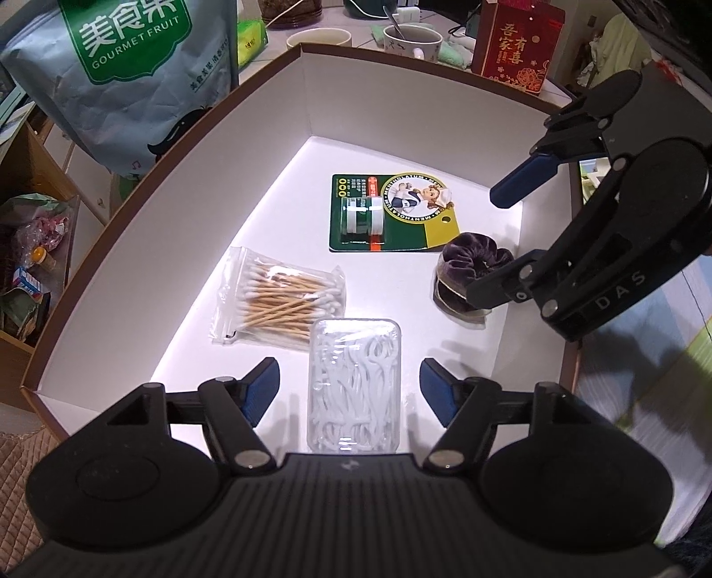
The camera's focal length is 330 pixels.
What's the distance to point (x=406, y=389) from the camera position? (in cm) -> About 22.5 centimetres.
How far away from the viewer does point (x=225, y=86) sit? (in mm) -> About 234 millimetres.
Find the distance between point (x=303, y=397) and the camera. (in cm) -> About 22.3 centimetres.
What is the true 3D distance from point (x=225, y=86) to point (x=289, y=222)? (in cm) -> About 13.7 centimetres.
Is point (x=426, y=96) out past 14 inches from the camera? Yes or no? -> No.
